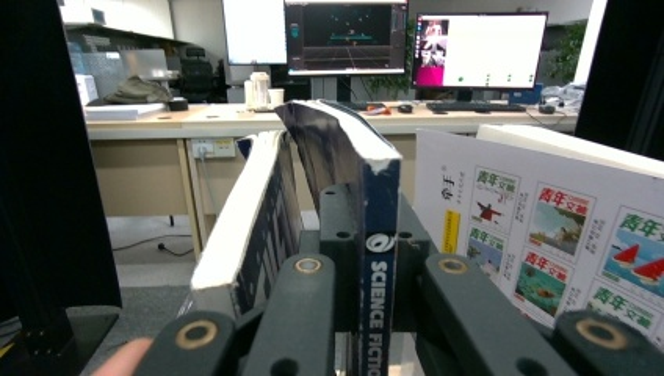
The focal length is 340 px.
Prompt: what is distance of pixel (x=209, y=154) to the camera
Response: The depth of pixel (x=209, y=154) is 1378 mm.

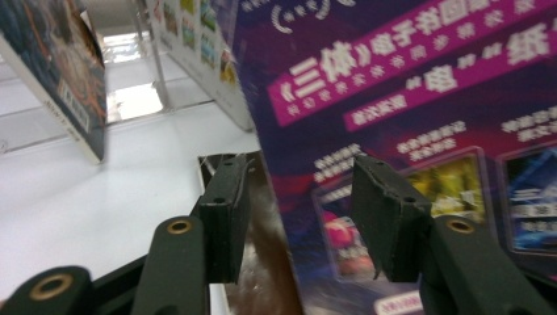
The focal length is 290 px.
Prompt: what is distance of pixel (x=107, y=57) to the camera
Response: The depth of pixel (x=107, y=57) is 319 mm.

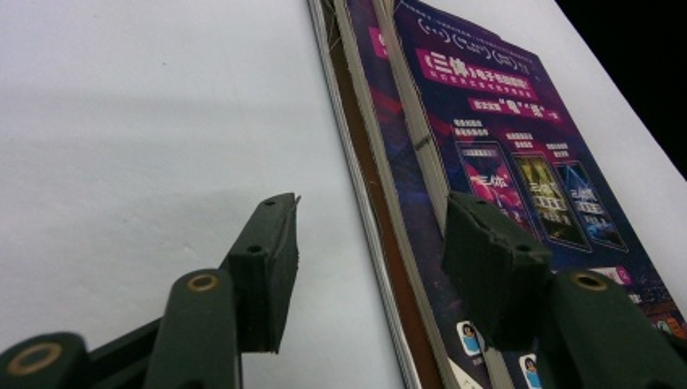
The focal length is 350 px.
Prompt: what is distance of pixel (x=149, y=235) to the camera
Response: The depth of pixel (x=149, y=235) is 117 mm.

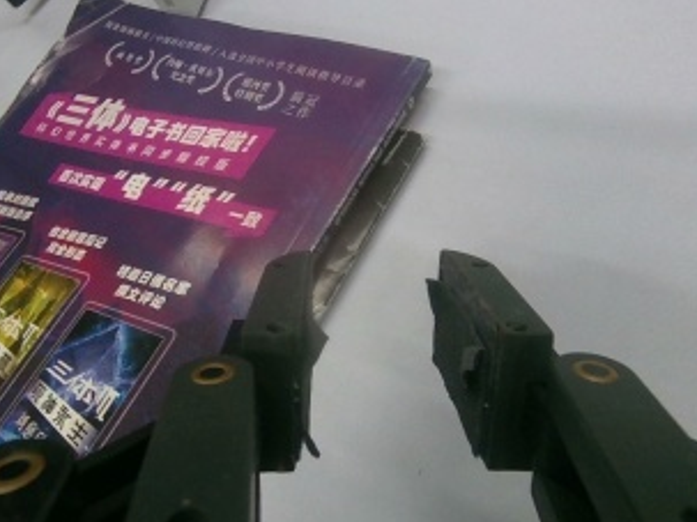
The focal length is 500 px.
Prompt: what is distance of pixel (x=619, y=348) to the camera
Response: The depth of pixel (x=619, y=348) is 126 mm.

